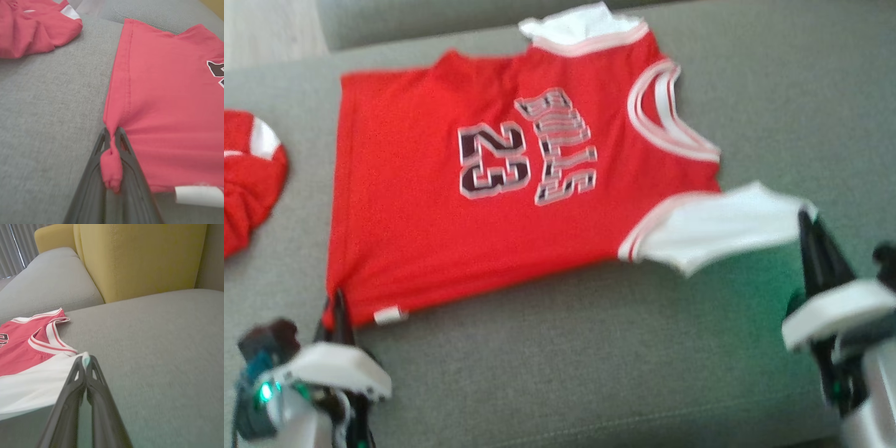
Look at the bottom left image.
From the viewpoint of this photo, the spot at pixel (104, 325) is 31.6 centimetres away.
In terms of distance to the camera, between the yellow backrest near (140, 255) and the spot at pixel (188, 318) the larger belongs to the yellow backrest near (140, 255).
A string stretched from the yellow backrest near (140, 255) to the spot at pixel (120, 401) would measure 44.6 centimetres.
